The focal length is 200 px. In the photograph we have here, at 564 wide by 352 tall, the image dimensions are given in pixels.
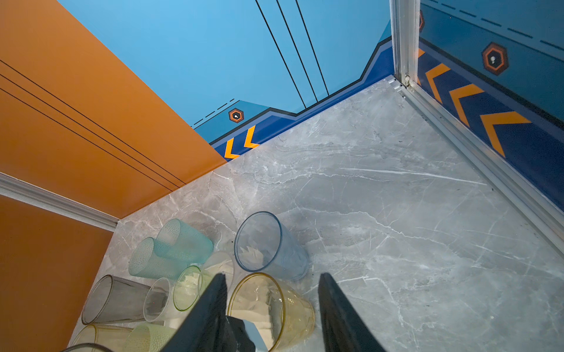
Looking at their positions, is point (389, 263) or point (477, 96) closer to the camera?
point (389, 263)

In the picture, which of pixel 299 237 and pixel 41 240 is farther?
pixel 41 240

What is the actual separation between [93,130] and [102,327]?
473mm

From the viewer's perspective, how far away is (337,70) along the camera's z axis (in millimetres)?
528

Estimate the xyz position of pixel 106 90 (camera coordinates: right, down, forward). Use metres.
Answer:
(-0.423, -0.186, 0.495)

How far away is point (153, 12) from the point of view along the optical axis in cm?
39.9

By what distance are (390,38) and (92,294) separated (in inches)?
34.75

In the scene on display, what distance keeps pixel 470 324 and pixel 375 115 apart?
383mm

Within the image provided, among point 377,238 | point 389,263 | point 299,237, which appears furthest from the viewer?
point 299,237

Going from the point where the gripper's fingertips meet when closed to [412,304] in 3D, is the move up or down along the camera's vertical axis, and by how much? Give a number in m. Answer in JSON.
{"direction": "down", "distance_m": 0.127}

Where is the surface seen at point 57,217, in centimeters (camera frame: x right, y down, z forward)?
(-80.5, 16.5, 73.2)

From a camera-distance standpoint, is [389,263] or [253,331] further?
[389,263]

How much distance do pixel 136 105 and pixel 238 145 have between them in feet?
0.966

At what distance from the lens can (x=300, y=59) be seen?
0.498m

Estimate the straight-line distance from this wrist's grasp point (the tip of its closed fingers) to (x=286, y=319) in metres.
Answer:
0.165

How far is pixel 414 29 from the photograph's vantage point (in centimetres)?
43.8

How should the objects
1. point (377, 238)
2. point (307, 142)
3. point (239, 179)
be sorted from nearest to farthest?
1. point (377, 238)
2. point (307, 142)
3. point (239, 179)

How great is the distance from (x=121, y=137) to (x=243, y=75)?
1.355 feet

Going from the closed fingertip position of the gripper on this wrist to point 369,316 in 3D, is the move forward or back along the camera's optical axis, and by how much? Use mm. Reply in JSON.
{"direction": "forward", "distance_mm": 201}

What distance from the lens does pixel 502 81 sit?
0.981ft

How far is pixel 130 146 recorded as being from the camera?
622 millimetres

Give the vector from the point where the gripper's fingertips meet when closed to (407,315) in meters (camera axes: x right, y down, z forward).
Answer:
(0.186, 0.140, 0.181)

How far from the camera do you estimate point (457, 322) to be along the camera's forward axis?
0.250m

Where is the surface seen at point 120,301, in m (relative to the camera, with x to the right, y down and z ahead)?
(-0.321, 0.256, 0.411)

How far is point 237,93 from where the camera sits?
0.541 metres

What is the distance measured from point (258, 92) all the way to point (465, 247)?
513 mm

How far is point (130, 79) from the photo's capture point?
0.484 m
